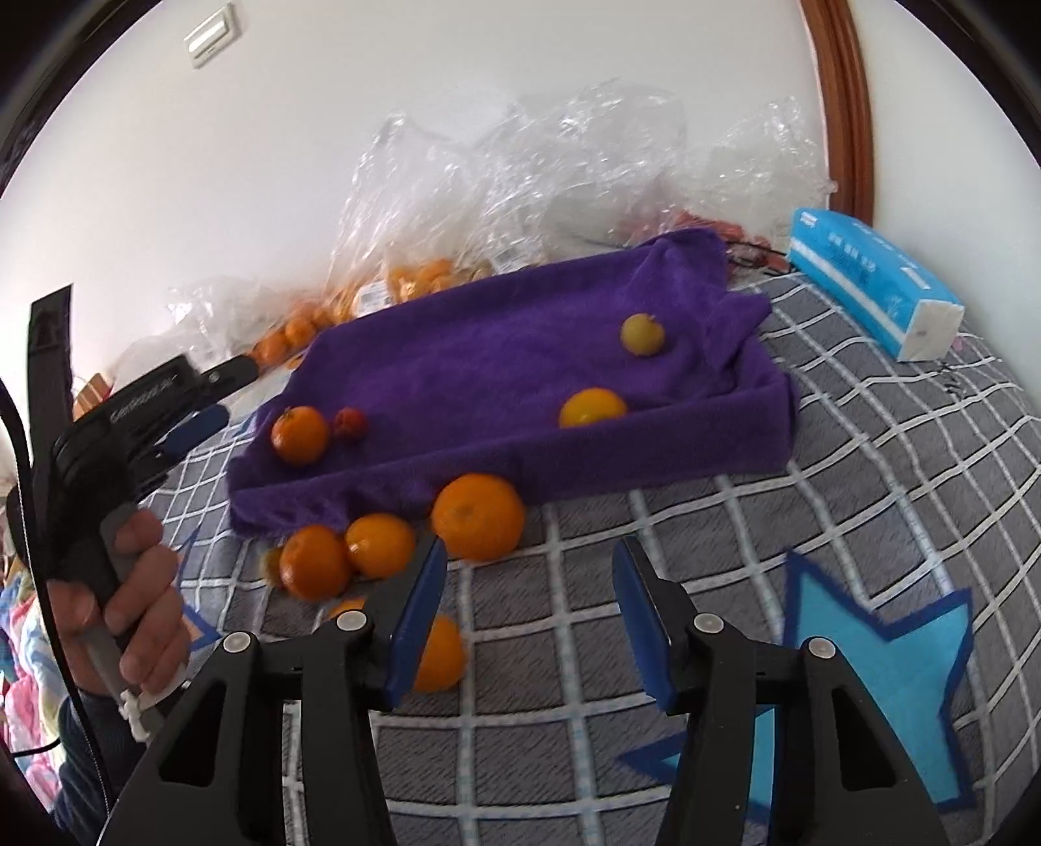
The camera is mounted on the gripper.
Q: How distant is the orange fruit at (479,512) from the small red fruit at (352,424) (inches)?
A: ~5.3 in
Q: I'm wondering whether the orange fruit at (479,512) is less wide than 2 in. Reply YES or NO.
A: YES
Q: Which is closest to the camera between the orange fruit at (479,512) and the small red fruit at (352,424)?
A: the orange fruit
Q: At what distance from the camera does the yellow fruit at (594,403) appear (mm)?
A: ~190 mm
